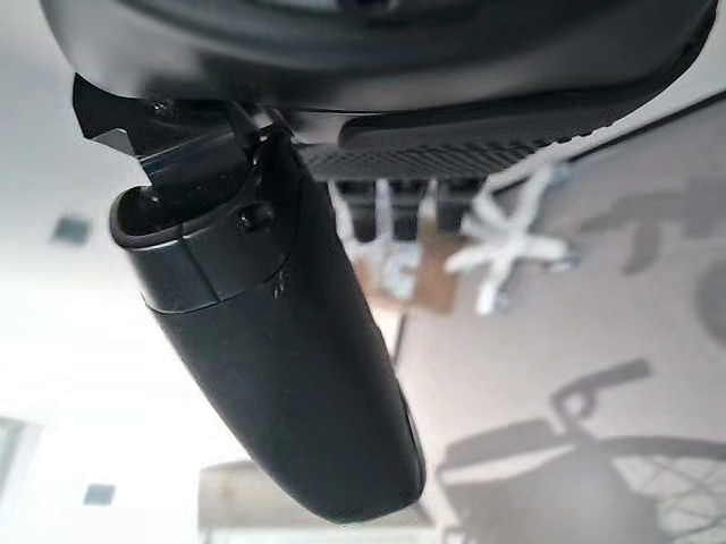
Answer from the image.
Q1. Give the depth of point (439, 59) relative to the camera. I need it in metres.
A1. 0.048

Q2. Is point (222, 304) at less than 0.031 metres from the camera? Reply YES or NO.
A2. NO

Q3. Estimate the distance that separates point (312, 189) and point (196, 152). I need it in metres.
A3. 0.023

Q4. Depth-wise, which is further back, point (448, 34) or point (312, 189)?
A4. point (312, 189)

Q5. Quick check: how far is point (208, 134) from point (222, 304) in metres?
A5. 0.031

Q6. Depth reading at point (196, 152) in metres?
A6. 0.058

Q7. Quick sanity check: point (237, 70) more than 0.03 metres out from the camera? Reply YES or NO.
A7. YES

